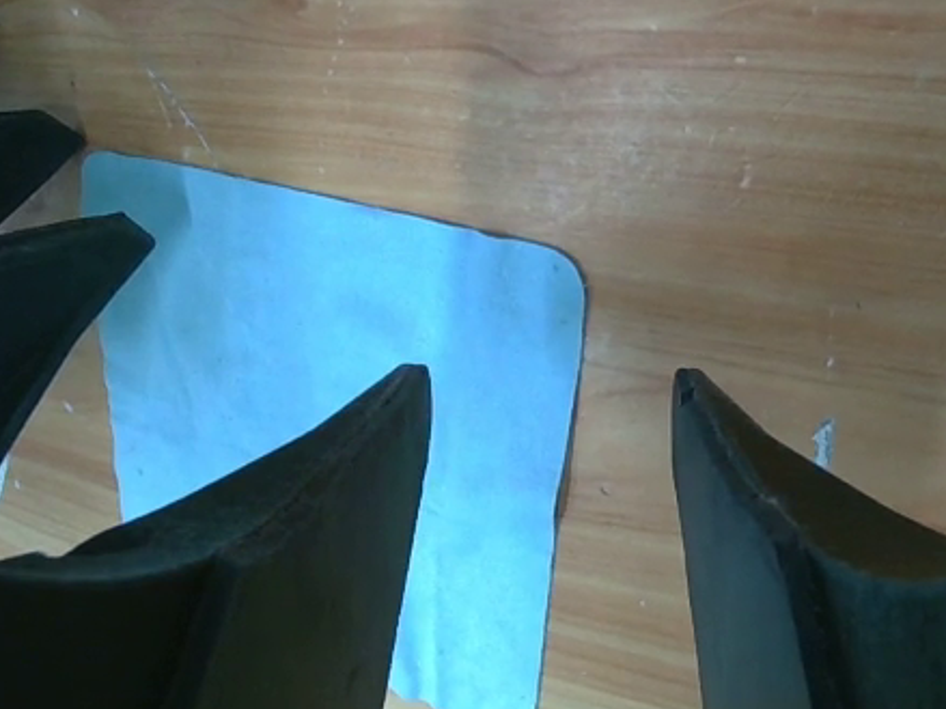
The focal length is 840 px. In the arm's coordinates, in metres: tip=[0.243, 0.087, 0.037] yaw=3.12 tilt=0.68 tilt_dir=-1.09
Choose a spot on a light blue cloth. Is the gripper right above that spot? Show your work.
Light blue cloth: pixel (276, 300)
Going straight down, the gripper lands at: (600, 340)
Gap right in the picture ≈ -0.084 m
Gap up in the picture ≈ -0.001 m
Picture right, in the arm's axes = (cos(yaw), sin(yaw)) = (cos(3.12), sin(3.12)) = (-1.000, 0.022)
Picture up, in the arm's axes = (-sin(yaw), cos(yaw)) = (-0.022, -1.000)
Move = gap right * picture right + gap up * picture up = -0.084 * (-1.000, 0.022) + (-0.001) * (-0.022, -1.000) = (0.084, -0.001) m
New position = tip + move = (0.243, 0.087) + (0.084, -0.001) = (0.327, 0.086) m
Distance to move = sqrt(0.084^2 + (-0.001)^2) = 0.084 m
Lined up (within 0.02 m)? 0.084 >= 0.02, so no
